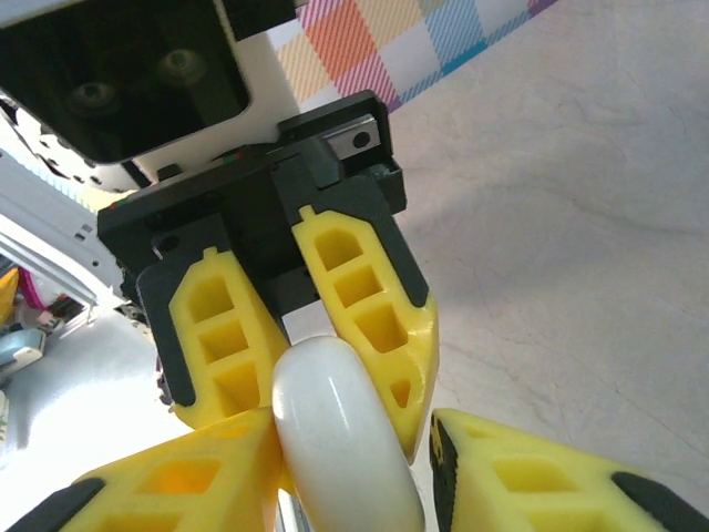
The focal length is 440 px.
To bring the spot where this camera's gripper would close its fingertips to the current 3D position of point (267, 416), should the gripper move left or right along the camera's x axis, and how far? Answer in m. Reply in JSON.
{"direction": "left", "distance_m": 0.018}

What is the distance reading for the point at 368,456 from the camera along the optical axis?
7.5 cm

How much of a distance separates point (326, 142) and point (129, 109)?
0.054m

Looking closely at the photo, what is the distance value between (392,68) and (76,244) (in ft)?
1.826

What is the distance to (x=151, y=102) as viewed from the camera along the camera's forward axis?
93 mm

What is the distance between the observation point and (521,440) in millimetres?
74

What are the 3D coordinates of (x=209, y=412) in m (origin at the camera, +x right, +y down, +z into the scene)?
(-0.032, 0.033, 0.099)

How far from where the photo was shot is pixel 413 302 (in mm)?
104

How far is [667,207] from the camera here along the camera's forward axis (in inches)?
14.82

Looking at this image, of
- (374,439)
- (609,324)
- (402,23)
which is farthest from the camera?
(402,23)

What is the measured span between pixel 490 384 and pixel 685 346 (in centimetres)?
13.8

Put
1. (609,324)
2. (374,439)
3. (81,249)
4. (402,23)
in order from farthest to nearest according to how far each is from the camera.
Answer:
(402,23), (81,249), (609,324), (374,439)

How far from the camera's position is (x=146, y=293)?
0.357 feet

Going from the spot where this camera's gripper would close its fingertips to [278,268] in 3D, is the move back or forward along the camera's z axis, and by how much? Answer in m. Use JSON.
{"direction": "forward", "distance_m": 0.057}

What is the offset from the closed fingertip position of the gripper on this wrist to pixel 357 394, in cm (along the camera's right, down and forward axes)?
(0.0, -1.2, -1.3)

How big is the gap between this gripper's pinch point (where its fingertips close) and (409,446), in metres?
0.012

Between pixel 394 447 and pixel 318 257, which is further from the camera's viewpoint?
pixel 318 257

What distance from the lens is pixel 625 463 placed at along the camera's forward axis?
28.1cm

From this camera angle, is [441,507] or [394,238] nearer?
[441,507]

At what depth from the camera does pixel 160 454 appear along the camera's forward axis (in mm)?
70

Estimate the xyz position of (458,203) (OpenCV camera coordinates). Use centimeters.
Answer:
(12.6, -7.4, 50.3)

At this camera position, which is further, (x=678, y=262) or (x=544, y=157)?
(x=544, y=157)

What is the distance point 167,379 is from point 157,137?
57 mm

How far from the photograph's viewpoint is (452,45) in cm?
73.0

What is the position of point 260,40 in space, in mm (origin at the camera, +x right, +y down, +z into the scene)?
(-24, -61, 116)

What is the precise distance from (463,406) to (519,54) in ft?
1.743
